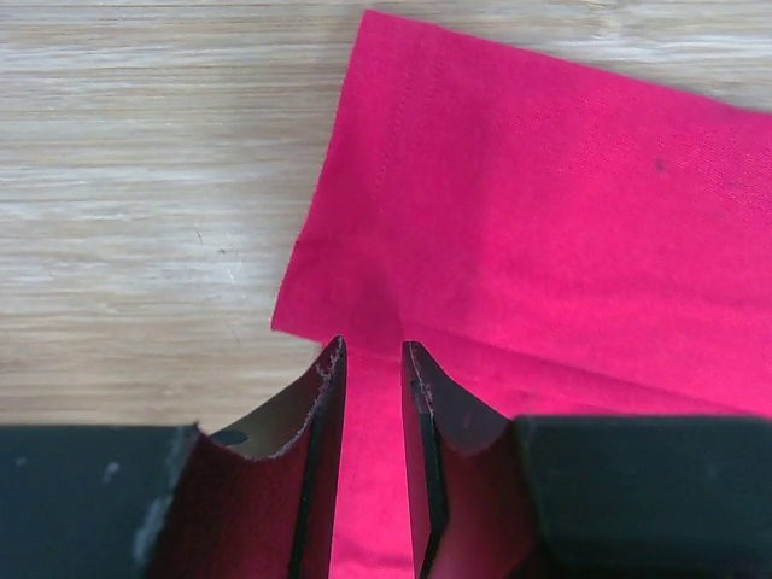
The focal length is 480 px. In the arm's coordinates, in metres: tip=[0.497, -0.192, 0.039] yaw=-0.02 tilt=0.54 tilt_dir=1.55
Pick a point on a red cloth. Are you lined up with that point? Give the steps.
Red cloth: pixel (550, 220)
Where the gripper would land: (376, 330)
Error right in the image ~ 0.055 m
Error up in the image ~ 0.039 m
Image right, in the arm's axes = (cos(yaw), sin(yaw)) = (cos(-0.02), sin(-0.02)) = (1.000, -0.020)
Image up, in the arm's axes = (-sin(yaw), cos(yaw)) = (0.020, 1.000)
Move = error right * image right + error up * image up = 0.055 * (1.000, -0.020) + 0.039 * (0.020, 1.000) = (0.056, 0.038) m
Goal = tip + move = (0.497, -0.192) + (0.056, 0.038) = (0.553, -0.154) m
Distance to move = sqrt(0.056**2 + 0.038**2) = 0.068 m
Lined up (within 0.02 m)? 0.068 >= 0.02, so no
